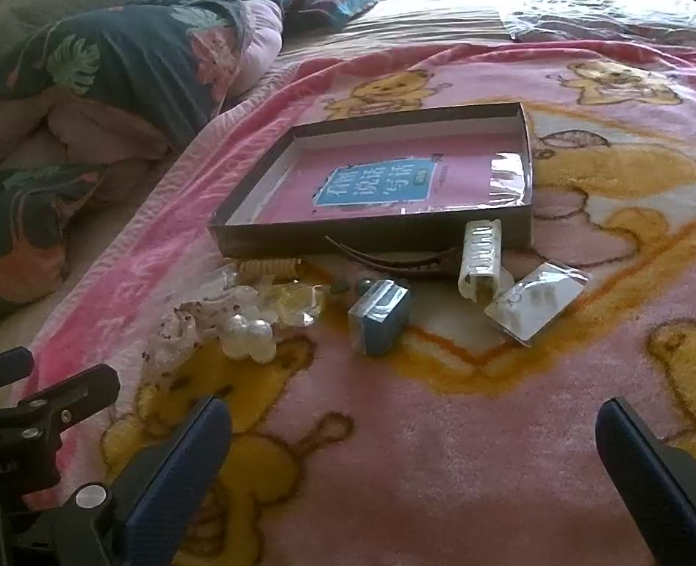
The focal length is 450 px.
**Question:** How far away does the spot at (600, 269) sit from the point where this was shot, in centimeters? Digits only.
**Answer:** 30.1

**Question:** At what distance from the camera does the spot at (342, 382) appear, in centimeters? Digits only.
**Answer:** 28.4

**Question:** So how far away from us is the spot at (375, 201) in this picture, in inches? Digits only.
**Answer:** 17.6

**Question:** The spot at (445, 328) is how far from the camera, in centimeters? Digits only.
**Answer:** 29.8

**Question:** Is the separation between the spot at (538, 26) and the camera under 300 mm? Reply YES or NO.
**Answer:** NO

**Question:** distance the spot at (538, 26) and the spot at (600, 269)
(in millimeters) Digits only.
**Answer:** 760

